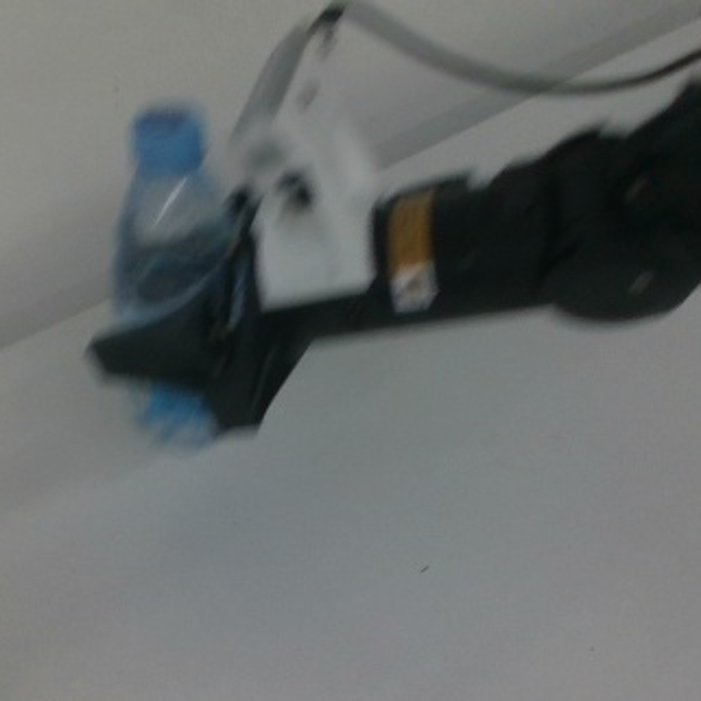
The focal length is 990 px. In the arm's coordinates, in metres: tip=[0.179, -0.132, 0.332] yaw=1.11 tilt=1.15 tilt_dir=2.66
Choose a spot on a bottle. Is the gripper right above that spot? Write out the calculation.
Bottle: at (175, 221)
Spot straight below the gripper: below the image
Gap right in the image ~ -0.054 m
Gap up in the image ~ 0.293 m
Image right, in the arm's axes = (cos(yaw), sin(yaw)) = (cos(1.11), sin(1.11)) = (0.445, 0.896)
Image up, in the arm's axes = (-sin(yaw), cos(yaw)) = (-0.896, 0.445)
Move = gap right * image right + gap up * image up = -0.054 * (0.445, 0.896) + 0.293 * (-0.896, 0.445) = (-0.287, 0.082) m
Goal = tip + move = (0.179, -0.132) + (-0.287, 0.082) = (-0.108, -0.050) m
Length of the move = sqrt((-0.287)**2 + 0.082**2) = 0.298 m
Lined up (within 0.02 m)? 0.298 >= 0.02, so no
